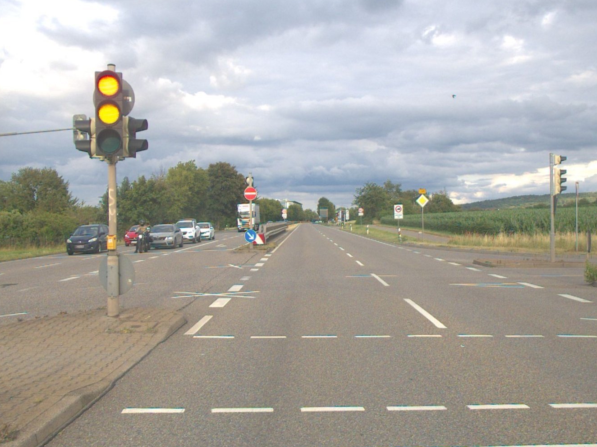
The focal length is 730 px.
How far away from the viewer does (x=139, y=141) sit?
10501mm

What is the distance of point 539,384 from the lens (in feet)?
22.3

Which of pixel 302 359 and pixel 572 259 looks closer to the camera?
pixel 302 359

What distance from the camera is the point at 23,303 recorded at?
14.6 metres

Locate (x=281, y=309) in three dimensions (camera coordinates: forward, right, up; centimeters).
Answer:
(1272, -30, -143)

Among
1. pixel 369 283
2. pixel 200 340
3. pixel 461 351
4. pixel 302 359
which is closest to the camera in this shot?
pixel 302 359

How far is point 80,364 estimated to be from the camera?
775 cm

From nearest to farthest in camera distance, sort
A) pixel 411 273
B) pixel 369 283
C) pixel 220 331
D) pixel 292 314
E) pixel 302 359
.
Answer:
pixel 302 359 → pixel 220 331 → pixel 292 314 → pixel 369 283 → pixel 411 273

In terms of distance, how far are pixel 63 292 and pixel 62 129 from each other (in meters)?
20.3

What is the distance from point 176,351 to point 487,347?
12.3ft

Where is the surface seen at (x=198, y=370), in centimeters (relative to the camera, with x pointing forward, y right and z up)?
(753, -103, -144)

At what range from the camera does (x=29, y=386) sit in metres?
6.63

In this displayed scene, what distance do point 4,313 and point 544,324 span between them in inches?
354

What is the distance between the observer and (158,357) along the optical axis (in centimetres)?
813

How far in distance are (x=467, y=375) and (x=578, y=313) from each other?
5.93 m

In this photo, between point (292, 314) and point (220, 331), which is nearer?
point (220, 331)

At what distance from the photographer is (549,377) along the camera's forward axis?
7.12 m

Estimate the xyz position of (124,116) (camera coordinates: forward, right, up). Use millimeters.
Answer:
(10483, -2488, 1460)

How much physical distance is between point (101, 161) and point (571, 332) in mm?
7028

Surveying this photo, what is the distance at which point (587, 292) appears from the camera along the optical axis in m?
16.0

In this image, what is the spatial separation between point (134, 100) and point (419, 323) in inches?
207

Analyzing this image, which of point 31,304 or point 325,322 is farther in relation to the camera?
point 31,304

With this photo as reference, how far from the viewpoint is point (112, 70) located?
1053 centimetres
